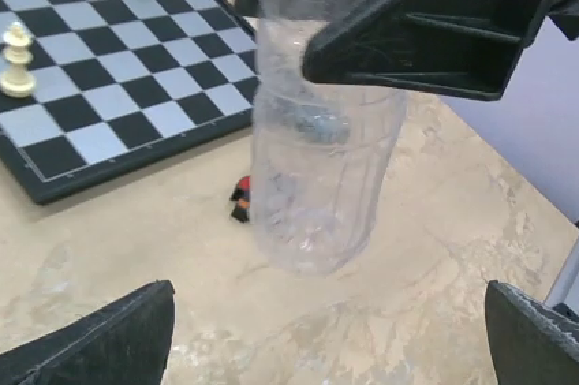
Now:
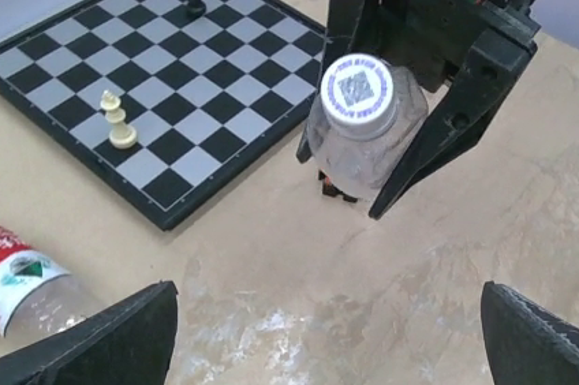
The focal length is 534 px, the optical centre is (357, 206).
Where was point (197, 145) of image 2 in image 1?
[104, 121]
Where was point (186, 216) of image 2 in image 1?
[68, 195]
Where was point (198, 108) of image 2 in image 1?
[117, 83]
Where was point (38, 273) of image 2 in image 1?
out of view
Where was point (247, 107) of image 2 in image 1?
[173, 100]
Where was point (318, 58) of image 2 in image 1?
[261, 77]
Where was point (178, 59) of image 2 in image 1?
[108, 25]
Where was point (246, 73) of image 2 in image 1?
[181, 65]
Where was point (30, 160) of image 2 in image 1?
out of view
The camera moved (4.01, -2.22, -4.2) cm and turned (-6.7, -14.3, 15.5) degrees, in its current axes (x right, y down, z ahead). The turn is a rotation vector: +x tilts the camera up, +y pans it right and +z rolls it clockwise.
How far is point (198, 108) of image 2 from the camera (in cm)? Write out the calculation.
In image 1: (117, 83)
Lens distortion: small
Corrected for the turn = (117, 83) rotated by (6.7, 14.3, -15.5) degrees = (228, 77)
Disparity in y = 77 - 108 = -31 px
Pixels from centre = 77 - 206 = -129 px
Depth = (focal length * move down - pixels from centre * move ahead) / disparity = (534 * (-2.22) - (-129) * (-4.2)) / (-31) = (-1185.48 - 541.8) / (-31) = -1727.28 / (-31) = 55.7 cm
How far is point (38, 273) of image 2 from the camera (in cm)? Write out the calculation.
In image 1: out of view, so can't triangulate
Depth: about 40.0 cm
